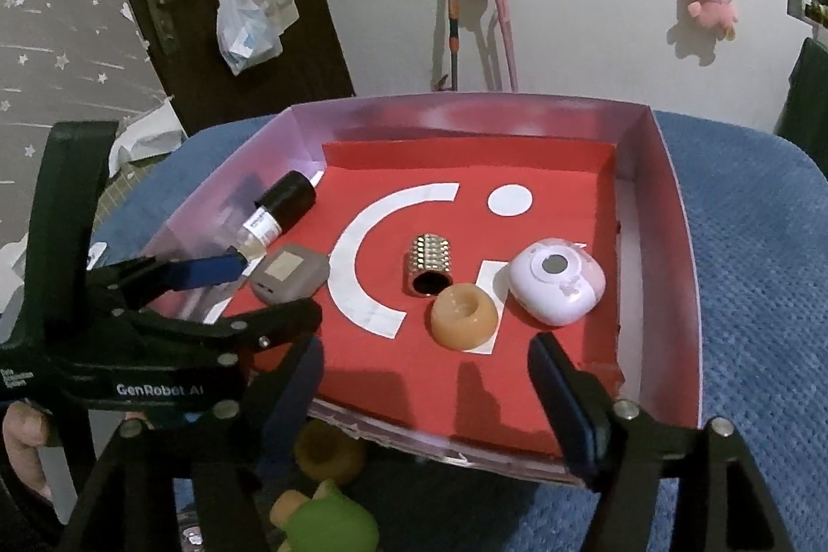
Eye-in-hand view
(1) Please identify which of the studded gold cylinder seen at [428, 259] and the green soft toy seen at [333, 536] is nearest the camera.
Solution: The green soft toy
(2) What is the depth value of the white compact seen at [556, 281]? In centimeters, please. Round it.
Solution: 17 centimeters
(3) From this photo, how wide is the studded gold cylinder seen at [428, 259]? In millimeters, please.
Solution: 25 millimeters
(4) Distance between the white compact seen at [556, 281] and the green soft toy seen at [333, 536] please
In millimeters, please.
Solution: 155 millimeters
